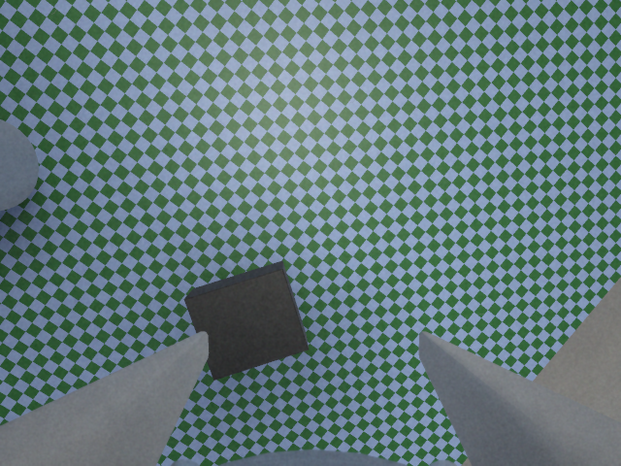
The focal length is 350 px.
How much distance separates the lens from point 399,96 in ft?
0.842

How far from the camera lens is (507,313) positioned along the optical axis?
28.5 cm

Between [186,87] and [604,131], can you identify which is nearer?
[186,87]

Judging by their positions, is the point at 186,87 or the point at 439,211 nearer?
the point at 186,87

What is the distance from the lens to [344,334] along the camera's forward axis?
0.276 metres

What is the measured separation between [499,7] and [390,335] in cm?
25.7

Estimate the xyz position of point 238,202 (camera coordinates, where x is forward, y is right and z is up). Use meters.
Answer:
(0.257, -0.053, 0.022)

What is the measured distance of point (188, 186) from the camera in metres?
0.252

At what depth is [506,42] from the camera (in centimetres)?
25.8

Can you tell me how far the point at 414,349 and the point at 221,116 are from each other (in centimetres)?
23.2

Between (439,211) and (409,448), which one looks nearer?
(439,211)

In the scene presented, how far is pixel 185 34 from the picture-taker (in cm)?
24.0

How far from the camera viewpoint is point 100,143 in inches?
9.60

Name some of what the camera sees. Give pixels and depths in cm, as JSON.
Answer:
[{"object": "box", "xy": [247, 319], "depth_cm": 24.0}]

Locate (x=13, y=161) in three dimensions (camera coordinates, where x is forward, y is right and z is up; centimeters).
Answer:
(21.5, -18.2, 4.4)

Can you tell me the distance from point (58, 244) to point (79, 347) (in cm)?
7.8

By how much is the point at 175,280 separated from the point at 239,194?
79mm

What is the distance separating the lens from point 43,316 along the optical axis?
0.838ft
